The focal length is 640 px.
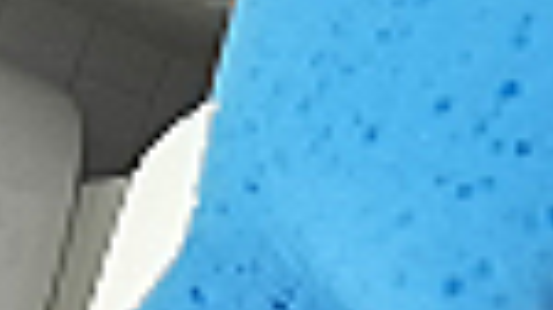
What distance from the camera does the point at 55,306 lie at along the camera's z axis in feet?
1.39

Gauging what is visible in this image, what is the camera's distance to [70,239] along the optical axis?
431 mm

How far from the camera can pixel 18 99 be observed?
432mm

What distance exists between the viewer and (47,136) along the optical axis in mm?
434

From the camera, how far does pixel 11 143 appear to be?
421mm

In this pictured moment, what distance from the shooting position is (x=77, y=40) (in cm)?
57.3

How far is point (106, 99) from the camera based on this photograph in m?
0.59
